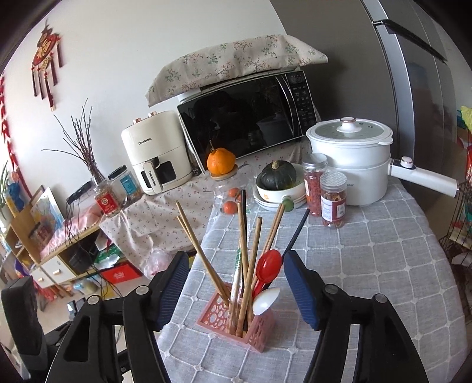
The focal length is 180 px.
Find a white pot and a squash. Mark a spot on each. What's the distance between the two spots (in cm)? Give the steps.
White pot: at (356, 146), depth ≈ 29.7 cm
Squash: at (279, 174), depth ≈ 45.6 cm
Difference in the image plane ≈ 13.8 cm
Depth difference = 45.6 - 29.7 = 15.9 cm
Total distance = √(difference in the image plane² + depth difference²) = √(13.8² + 15.9²) = 21.1 cm
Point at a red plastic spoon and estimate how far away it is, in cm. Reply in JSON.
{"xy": [269, 265], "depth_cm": 18.4}
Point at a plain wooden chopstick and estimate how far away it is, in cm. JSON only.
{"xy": [248, 293], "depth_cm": 18.5}
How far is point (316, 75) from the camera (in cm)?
61.0
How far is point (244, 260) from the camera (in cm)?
17.7
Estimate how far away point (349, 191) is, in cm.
36.9
